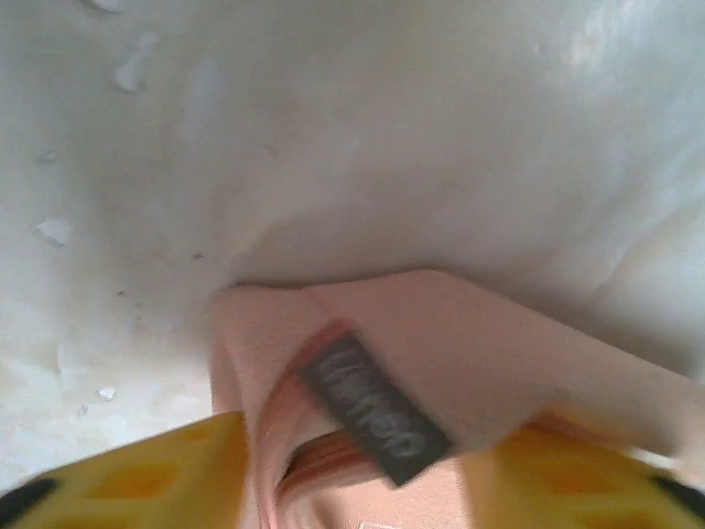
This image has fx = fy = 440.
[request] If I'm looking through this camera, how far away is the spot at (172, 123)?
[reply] I'd say 65 mm.
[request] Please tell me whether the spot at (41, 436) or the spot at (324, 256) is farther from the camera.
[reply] the spot at (41, 436)
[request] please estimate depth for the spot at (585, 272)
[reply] About 74 mm.
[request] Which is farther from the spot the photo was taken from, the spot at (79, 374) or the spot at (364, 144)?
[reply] The spot at (79, 374) is the farther one.
